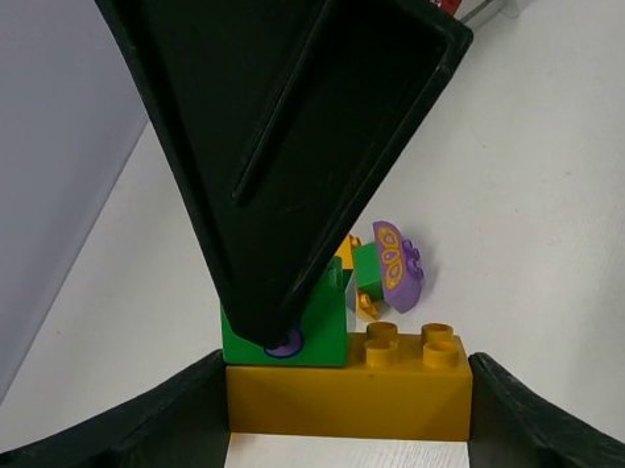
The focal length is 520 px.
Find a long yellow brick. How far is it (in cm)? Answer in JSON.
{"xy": [383, 393], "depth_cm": 12.8}
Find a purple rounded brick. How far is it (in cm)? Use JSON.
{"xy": [398, 264], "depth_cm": 35.6}
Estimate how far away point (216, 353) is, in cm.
14.1
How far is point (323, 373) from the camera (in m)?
0.127
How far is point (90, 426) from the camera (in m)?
0.091
